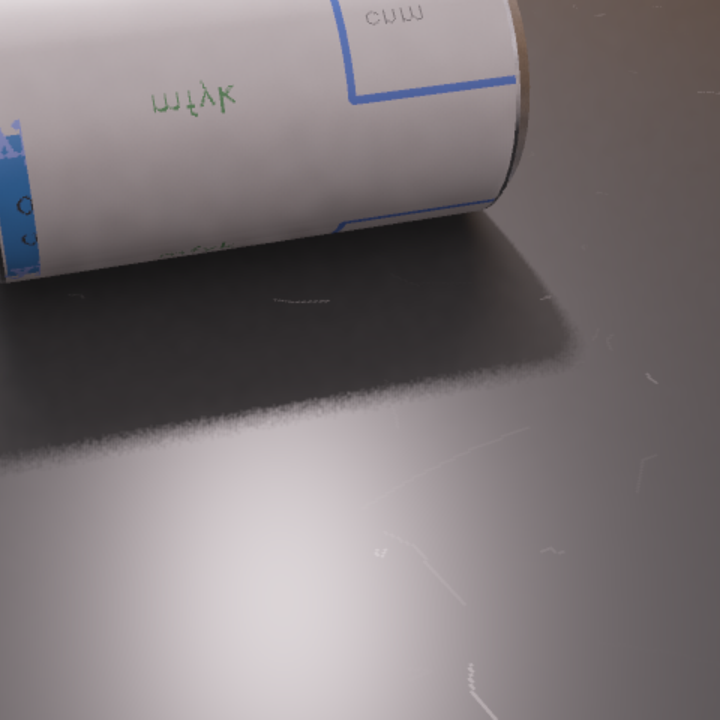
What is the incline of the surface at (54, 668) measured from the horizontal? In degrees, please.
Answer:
0
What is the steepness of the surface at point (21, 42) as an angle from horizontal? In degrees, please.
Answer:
40
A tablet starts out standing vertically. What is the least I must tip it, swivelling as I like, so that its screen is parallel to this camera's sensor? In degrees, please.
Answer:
31
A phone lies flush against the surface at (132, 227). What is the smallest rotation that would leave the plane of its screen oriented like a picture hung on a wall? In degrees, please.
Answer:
25
